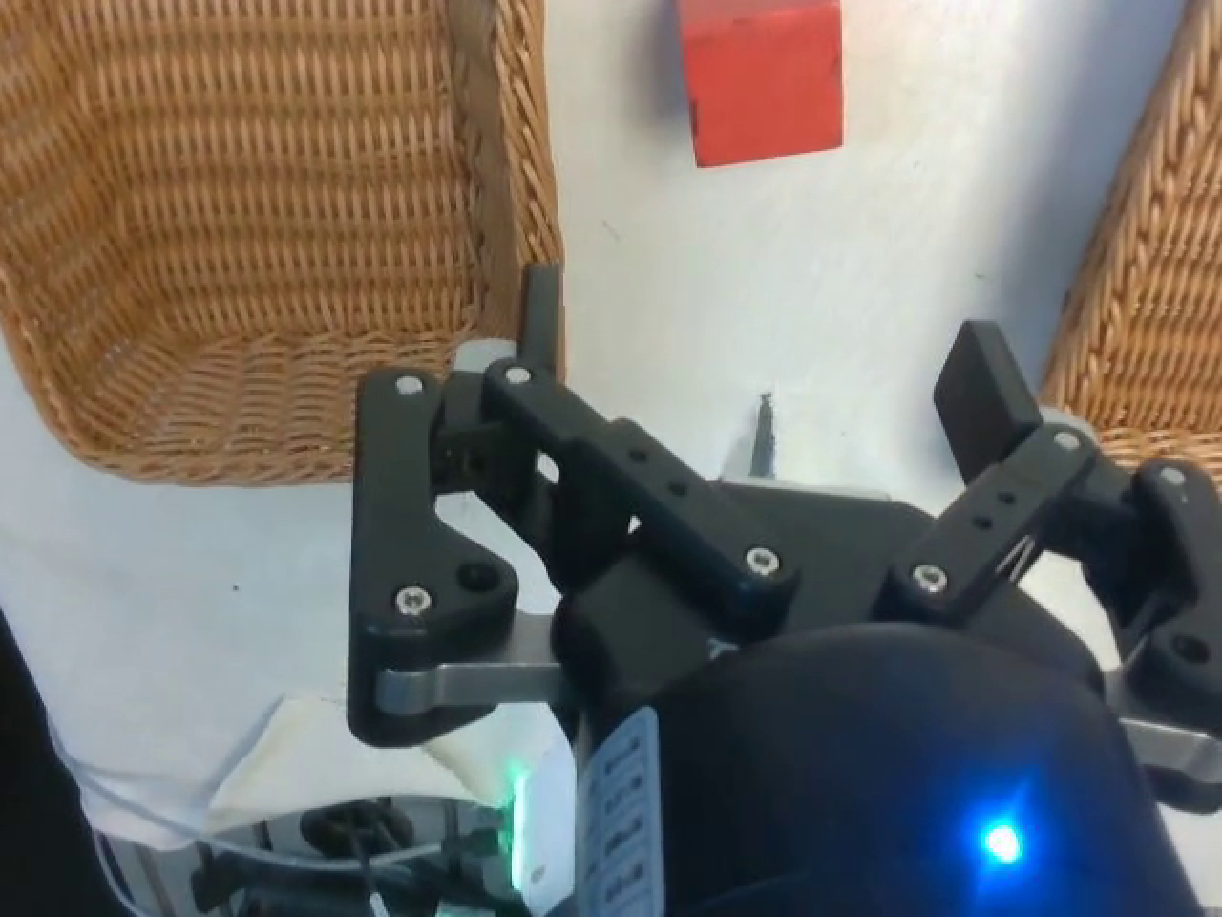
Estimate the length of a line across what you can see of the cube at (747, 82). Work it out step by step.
Real span ≈ 4.8 cm
Endpoints: (686, 84), (843, 79)
Span in pixels = √((843 − 686)² + (84 − 79)²) = 157 px
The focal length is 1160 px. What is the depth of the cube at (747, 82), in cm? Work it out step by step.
Depth = focal length × real span / span in pixels = 1160 × 4.8 / 157 = 35.5 cm
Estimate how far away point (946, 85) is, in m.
0.41
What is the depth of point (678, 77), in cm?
40.9
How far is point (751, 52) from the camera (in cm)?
35.6
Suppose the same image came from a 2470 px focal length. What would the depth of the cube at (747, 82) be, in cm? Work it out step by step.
Depth = focal length × real span / span in pixels = 2470 × 4.8 / 157 = 75.5 cm
